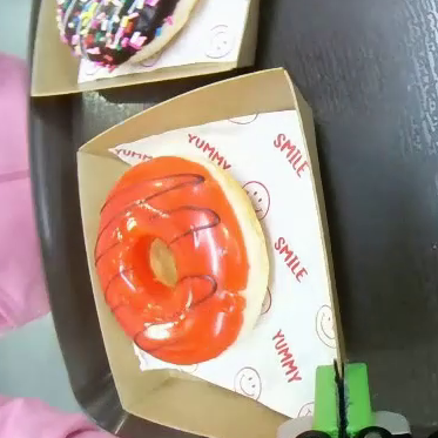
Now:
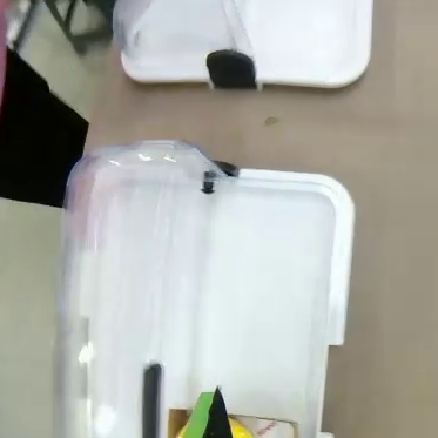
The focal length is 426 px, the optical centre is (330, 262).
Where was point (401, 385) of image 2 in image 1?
out of view
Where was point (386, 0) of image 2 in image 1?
out of view
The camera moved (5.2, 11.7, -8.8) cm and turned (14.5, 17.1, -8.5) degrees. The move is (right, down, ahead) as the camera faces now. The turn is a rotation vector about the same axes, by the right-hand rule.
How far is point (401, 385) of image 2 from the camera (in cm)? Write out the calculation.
Same point in image 1: out of view, so can't triangulate
Depth ≈ 46.5 cm
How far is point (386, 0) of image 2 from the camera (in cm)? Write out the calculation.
Same point in image 1: out of view, so can't triangulate
Depth ≈ 48.7 cm
